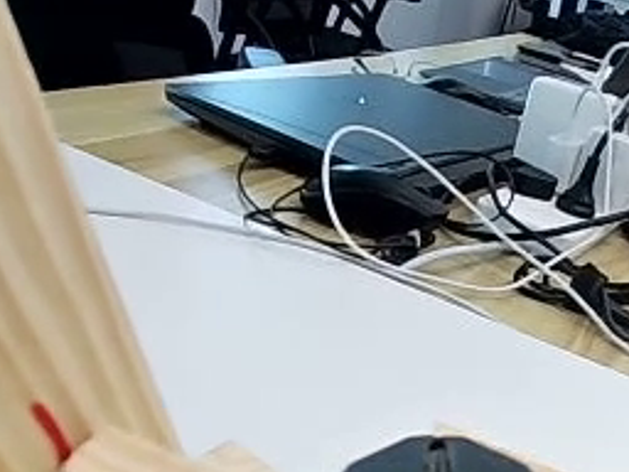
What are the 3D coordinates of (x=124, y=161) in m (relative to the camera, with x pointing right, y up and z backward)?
(-0.138, 0.050, -0.614)

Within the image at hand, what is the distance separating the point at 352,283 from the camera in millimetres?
471

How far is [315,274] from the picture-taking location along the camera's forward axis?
0.474 m

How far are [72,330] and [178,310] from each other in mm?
291

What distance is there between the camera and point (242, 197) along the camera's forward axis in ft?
1.915

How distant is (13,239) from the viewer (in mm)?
115

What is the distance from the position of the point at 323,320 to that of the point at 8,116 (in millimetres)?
316

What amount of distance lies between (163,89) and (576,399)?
0.544 m

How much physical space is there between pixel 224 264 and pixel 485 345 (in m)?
0.163

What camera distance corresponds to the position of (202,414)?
0.332 meters

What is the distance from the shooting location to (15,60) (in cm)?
12.0

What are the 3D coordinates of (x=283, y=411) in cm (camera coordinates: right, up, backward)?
(-1.5, -8.0, -34.1)

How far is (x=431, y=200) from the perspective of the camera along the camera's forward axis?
56.4 cm

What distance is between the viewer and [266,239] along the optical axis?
19.97 inches

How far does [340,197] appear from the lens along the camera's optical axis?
0.565m

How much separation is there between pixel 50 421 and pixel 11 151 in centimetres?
3.8

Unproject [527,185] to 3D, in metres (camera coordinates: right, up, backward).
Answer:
(0.180, 0.044, -0.640)

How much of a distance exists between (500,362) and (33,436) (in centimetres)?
33.3
